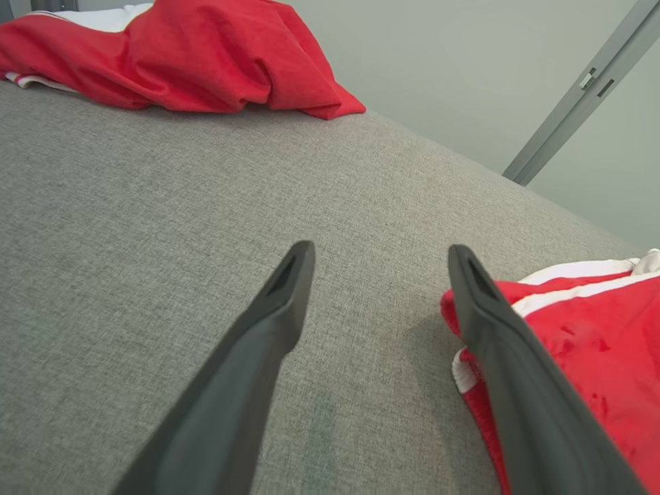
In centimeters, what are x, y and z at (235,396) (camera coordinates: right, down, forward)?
(-1.8, 2.9, 6.7)

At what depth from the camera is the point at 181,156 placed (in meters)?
0.22

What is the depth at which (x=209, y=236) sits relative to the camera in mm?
188

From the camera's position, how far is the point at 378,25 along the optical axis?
1.768ft

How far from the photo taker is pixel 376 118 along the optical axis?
1.199ft

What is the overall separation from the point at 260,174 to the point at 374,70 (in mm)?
473

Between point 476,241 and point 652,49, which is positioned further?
point 652,49

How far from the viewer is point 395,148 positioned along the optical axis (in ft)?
1.05

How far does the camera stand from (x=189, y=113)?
249 millimetres

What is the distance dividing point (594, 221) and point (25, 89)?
0.91m

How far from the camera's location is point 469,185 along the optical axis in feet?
1.06

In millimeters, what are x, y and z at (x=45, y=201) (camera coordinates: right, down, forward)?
(-139, -22, 174)

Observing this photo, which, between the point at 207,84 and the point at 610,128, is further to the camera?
the point at 610,128

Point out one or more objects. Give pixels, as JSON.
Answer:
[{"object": "shorts", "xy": [619, 365]}]

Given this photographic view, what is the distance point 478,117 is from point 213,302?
24.18 inches

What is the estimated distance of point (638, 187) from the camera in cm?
60.6

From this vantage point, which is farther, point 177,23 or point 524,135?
point 524,135

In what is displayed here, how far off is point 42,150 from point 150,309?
0.385ft
